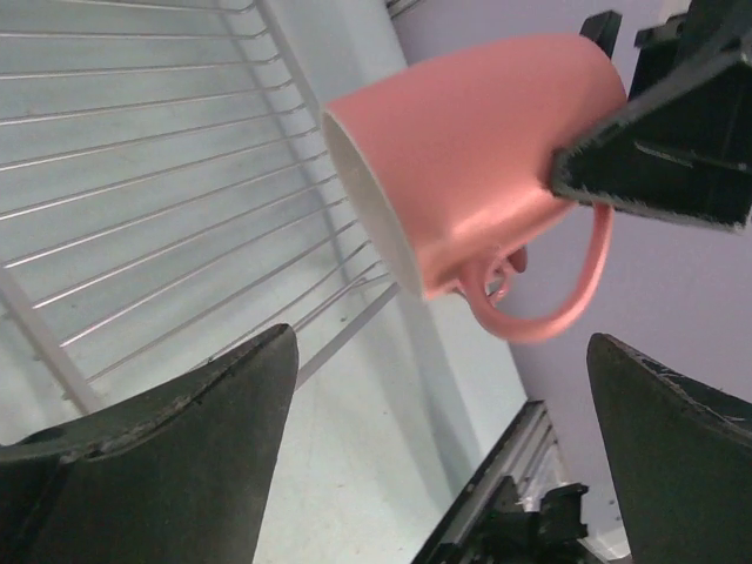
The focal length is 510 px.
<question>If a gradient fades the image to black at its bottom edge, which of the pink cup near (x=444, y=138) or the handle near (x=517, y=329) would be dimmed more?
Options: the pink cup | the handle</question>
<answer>the handle</answer>
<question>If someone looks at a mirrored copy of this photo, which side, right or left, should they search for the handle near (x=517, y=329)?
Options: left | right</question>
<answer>left</answer>
